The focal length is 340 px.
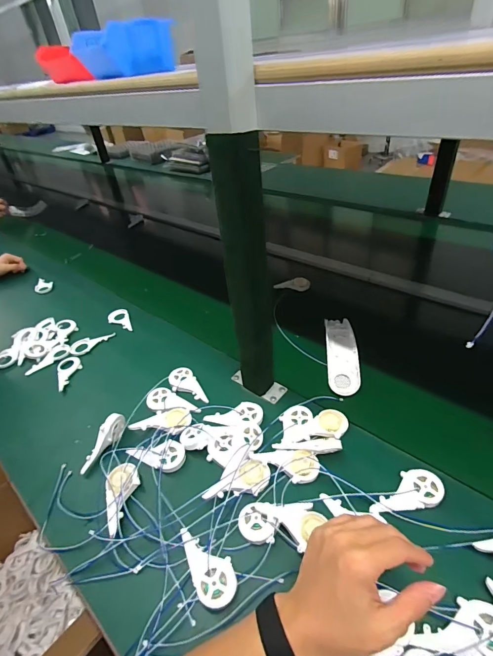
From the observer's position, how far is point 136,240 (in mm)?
2028

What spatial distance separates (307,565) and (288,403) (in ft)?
0.915

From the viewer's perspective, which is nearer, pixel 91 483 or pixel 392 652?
pixel 392 652

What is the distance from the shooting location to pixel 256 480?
46.5 centimetres

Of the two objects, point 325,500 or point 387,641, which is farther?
point 325,500

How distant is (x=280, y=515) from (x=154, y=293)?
0.679 meters

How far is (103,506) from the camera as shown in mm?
453

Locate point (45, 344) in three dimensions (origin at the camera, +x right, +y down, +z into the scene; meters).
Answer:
(-0.442, 0.035, 0.755)

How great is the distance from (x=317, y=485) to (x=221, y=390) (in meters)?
0.228

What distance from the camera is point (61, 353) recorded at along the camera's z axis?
737 millimetres

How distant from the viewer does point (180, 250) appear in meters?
2.191

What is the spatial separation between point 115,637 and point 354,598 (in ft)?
0.868

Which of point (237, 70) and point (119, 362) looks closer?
point (237, 70)

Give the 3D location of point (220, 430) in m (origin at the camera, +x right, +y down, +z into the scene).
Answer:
(-0.040, 0.156, 0.520)

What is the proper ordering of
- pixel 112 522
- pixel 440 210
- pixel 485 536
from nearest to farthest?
pixel 485 536 < pixel 112 522 < pixel 440 210

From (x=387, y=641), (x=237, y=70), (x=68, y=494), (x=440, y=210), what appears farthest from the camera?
(x=440, y=210)

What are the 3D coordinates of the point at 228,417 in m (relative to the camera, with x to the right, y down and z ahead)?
(-0.028, 0.143, 0.550)

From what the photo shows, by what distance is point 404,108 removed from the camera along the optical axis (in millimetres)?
1475

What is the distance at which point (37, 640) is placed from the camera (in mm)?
774

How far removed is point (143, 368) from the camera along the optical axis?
699mm

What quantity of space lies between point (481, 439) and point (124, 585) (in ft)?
1.769

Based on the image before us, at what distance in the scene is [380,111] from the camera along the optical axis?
1.519m

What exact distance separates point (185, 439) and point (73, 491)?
17.3 cm
